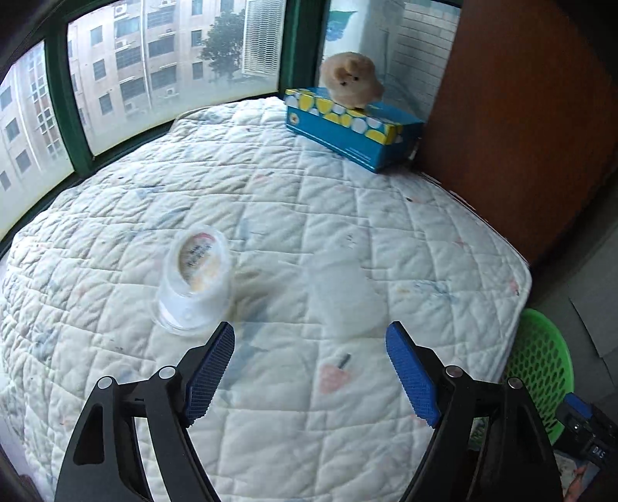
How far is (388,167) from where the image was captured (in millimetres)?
374

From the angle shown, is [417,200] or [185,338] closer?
[185,338]

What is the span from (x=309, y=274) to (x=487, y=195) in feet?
1.096

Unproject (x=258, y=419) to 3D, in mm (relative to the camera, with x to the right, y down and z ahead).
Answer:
(-39, 122, 154)

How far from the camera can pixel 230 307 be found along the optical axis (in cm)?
20.8

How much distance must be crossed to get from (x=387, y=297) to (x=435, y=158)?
0.955ft

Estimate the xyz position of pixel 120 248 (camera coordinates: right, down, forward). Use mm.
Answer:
(-238, -18, 233)

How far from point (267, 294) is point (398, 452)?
7.38 inches

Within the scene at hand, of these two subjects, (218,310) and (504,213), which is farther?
(504,213)

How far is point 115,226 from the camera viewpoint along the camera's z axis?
253 mm

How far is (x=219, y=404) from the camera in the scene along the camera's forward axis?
0.156 m

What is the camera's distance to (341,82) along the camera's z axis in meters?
0.254

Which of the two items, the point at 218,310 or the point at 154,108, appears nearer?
the point at 218,310

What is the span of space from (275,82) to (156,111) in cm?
36.7

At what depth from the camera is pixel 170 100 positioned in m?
0.408

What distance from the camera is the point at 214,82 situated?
0.452 metres

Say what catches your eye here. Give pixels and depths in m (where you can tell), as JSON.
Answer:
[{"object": "clear plastic cup", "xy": [193, 282]}, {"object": "brown wooden panel", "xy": [522, 116]}, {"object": "crumpled clear wrapper", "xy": [344, 294]}, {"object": "white quilted mattress", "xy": [270, 216], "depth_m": 0.280}, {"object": "plush toy", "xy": [350, 77], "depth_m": 0.247}, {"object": "blue tissue box", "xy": [348, 128], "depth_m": 0.327}]

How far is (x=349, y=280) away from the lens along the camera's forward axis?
236 mm
